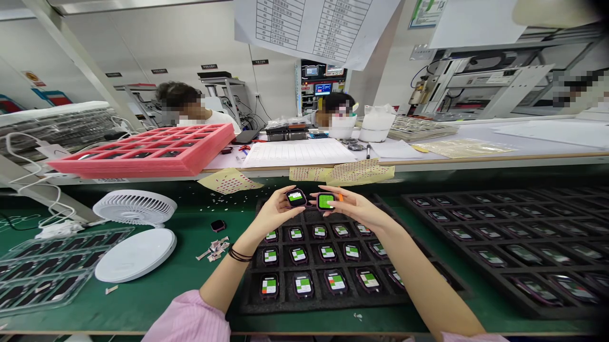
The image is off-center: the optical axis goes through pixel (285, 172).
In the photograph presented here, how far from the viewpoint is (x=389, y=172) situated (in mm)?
414

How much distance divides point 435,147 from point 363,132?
21.0 centimetres

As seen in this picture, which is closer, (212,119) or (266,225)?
(266,225)

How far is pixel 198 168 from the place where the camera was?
0.398 meters

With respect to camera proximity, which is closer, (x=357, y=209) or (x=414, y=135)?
(x=357, y=209)

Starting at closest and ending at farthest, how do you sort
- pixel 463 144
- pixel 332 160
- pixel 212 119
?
pixel 332 160 < pixel 463 144 < pixel 212 119

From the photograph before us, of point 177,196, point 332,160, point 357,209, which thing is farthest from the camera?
point 177,196

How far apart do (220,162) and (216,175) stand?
0.054 meters

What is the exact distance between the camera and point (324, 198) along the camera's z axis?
31.2 centimetres

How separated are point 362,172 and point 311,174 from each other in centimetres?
14.3

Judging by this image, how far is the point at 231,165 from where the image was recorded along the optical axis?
419 mm

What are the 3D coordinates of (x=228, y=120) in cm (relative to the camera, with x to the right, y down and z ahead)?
(-44.1, -53.2, 117.1)

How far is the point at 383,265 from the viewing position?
1.105 ft

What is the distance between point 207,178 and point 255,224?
26.2 cm

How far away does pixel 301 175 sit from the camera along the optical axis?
1.396 feet

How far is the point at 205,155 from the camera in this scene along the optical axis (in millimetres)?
420

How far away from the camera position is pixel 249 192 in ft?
2.239

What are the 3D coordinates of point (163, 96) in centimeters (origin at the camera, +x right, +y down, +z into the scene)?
(-69.6, -57.5, 86.5)

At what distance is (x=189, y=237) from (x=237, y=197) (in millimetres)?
240

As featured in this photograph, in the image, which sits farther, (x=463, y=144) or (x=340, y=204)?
(x=463, y=144)

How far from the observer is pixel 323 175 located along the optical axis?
0.423m

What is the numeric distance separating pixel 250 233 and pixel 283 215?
2.77 inches

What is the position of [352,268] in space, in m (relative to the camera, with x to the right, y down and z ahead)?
(0.148, 0.283, 0.333)
